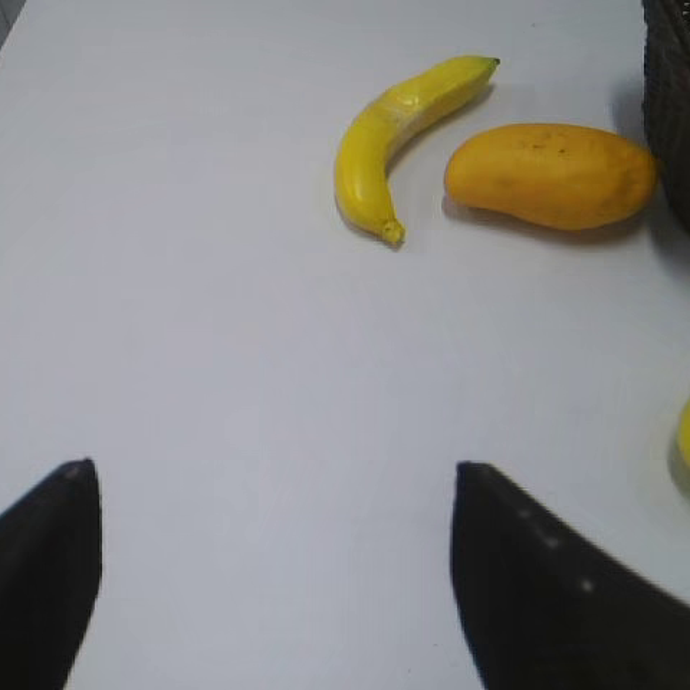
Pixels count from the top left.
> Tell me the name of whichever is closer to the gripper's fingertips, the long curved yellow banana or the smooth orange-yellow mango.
the smooth orange-yellow mango
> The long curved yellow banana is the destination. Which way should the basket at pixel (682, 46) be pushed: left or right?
left
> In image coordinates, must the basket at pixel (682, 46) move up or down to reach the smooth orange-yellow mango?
down
